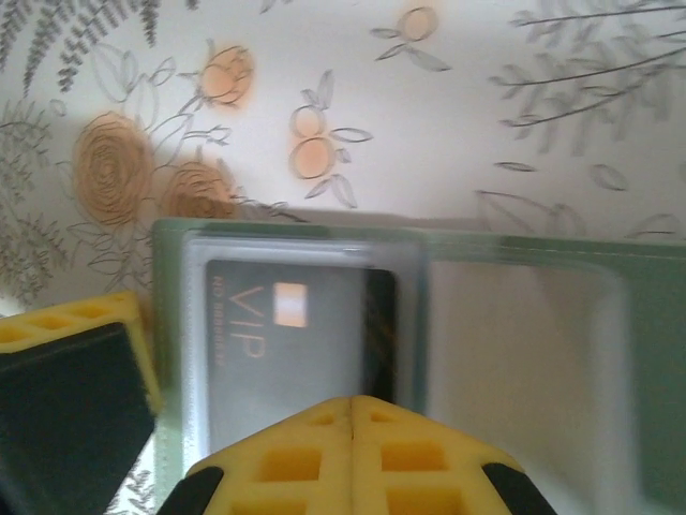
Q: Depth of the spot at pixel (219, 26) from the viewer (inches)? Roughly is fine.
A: 5 inches
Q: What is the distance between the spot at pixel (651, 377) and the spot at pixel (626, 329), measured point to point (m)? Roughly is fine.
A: 0.01 metres
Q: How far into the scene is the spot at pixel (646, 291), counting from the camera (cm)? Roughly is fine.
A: 9 centimetres
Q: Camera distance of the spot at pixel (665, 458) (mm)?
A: 88 millimetres
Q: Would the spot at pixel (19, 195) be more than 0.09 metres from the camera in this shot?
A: yes
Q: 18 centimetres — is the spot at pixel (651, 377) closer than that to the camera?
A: yes
